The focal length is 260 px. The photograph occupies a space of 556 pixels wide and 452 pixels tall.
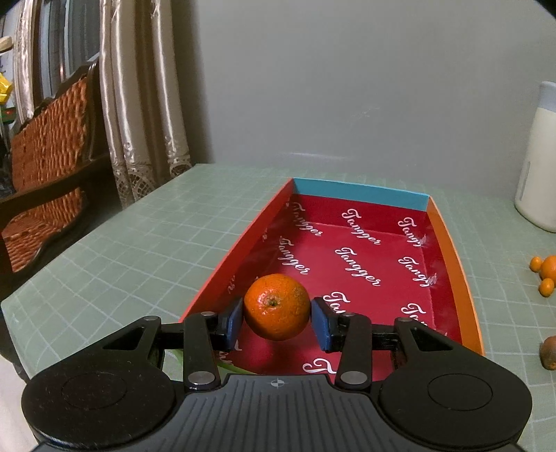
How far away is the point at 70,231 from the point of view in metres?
0.56

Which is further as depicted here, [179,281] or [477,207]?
[477,207]

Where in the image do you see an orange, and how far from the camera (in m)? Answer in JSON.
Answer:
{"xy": [277, 306], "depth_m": 0.130}

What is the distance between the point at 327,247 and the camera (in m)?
0.28

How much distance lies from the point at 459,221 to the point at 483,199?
14.8 centimetres

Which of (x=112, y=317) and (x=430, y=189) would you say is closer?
(x=112, y=317)

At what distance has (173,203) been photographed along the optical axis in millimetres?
406

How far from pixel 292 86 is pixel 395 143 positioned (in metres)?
0.25

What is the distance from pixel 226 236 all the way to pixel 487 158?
1.705 feet

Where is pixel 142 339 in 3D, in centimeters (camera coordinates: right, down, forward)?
(-4.6, 3.4, 7.6)

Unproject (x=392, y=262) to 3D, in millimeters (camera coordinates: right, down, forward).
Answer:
(118, 23, 251)

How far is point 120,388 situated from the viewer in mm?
49

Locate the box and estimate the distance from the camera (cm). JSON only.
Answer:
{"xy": [448, 244], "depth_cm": 18.4}

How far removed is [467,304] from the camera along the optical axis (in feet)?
0.42

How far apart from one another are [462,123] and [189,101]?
2.083ft

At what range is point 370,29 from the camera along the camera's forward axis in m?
0.35

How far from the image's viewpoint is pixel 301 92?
0.48 m

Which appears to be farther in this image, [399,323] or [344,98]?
[344,98]

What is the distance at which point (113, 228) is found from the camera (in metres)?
0.35
